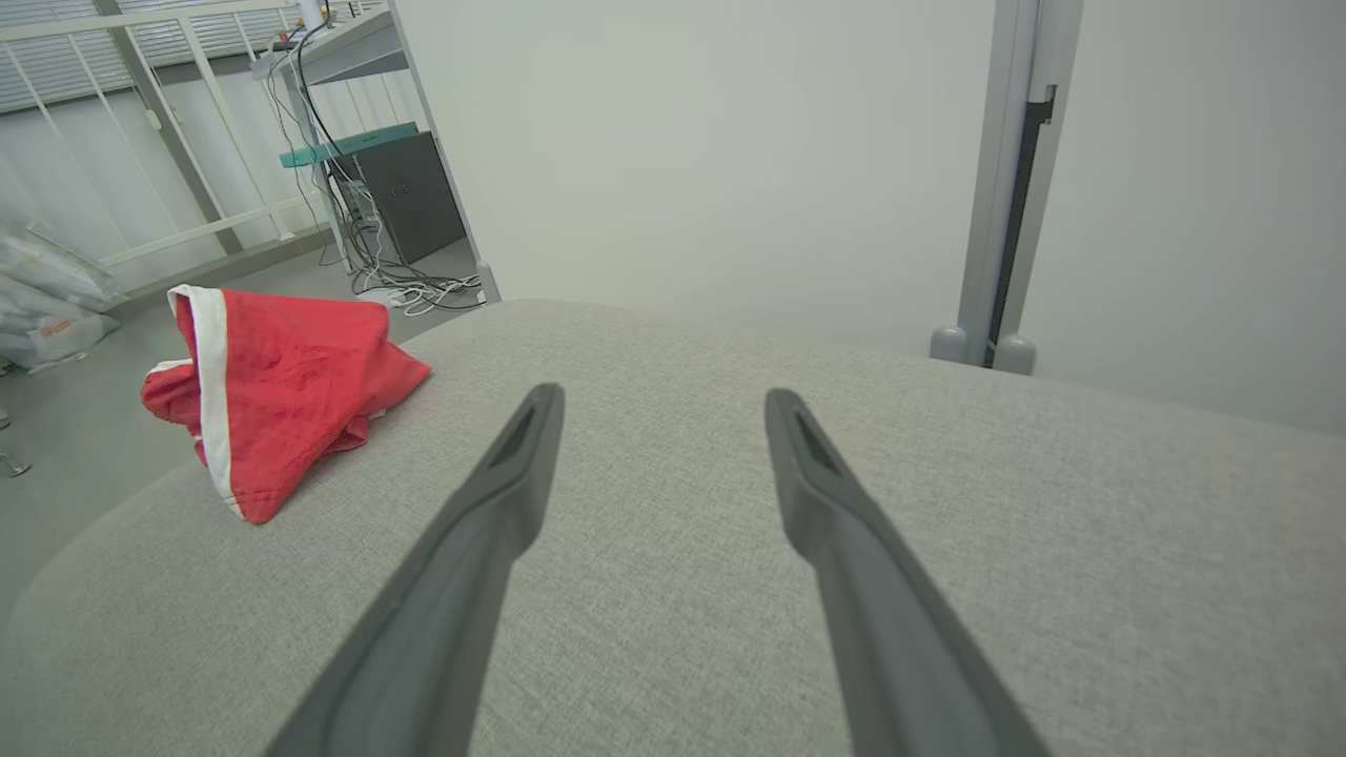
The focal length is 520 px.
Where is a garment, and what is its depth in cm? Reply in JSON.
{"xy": [279, 393], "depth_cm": 33.5}
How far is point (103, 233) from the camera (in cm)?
232.9
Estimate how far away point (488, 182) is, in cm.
104.2
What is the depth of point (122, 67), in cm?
222.4
